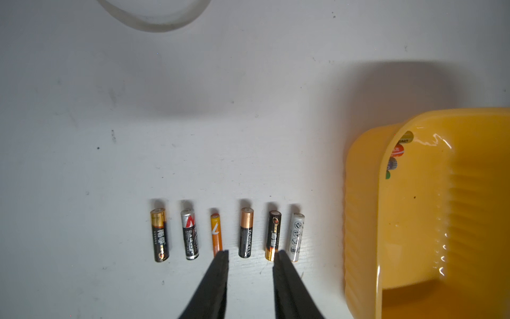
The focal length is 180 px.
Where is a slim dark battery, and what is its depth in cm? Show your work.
Position in the image: (158, 217)
Opposite edges: (157, 208), (162, 261)
Apparent size = √((162 − 157)² + (261 − 208)²) = 53 px
True size ≈ 5.2 cm
Distance from the camera = focal length × true size ÷ apparent size = 180 × 5.2 ÷ 53 = 17.7 cm
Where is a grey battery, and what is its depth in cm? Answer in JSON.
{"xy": [298, 217], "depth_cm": 19.8}
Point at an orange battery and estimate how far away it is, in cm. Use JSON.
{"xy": [215, 217], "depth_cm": 19.2}
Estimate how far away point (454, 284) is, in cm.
22.0
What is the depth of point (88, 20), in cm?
17.1
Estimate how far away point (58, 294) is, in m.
0.19
